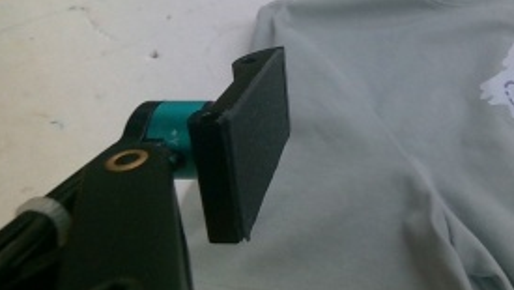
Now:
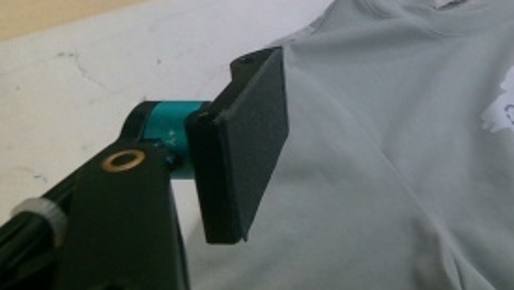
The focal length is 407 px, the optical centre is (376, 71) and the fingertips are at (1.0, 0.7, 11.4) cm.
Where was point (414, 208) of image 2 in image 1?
[406, 167]
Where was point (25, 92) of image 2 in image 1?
[39, 42]
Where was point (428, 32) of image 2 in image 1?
[429, 1]
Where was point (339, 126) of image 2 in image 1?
[334, 86]
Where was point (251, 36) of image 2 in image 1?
out of view
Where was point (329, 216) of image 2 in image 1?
[323, 171]
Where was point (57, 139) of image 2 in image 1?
[71, 88]
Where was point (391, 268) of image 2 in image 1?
[382, 222]
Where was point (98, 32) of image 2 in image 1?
out of view
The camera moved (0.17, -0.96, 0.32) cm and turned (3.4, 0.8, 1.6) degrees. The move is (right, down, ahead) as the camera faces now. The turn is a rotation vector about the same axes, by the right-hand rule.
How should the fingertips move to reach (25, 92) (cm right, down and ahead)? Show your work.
In image 1: (39, 42)
Lens distortion: small, but there's too little parallax to triangulate reliably
Depth by eye ≈ 23.1 cm
Right of the camera ≈ -20.1 cm
Down from the camera ≈ 1.2 cm
Offset = (right, down, depth) - fingertips = (-20.1, 1.2, 23.1) - (1.0, 0.7, 11.4) = (-21.1, 0.5, 11.7) cm
If I closed now, would that point be between the fingertips? no
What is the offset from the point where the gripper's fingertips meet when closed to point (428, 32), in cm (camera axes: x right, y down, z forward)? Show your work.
In image 1: (429, 1)
Lens distortion: small
Corrected for the turn = (429, 1) rotated by (-3.4, -0.8, -1.6) degrees = (421, 24)
Parallax in y = 24 - 32 = -8 px, too small to triangulate
Depth by eye ≈ 31.0 cm
Right of the camera = (x - centre x) · depth / focal length = (428 - 376) · 31.0 / 407 = 4.0 cm
Down from the camera = (y - centre y) · depth / focal length = (32 - 71) · 31.0 / 407 = -3.0 cm
Offset = (right, down, depth) - fingertips = (4.0, -3.0, 31.0) - (1.0, 0.7, 11.4) = (3.0, -3.7, 19.6) cm
If I closed now, would that point be between the fingertips? no
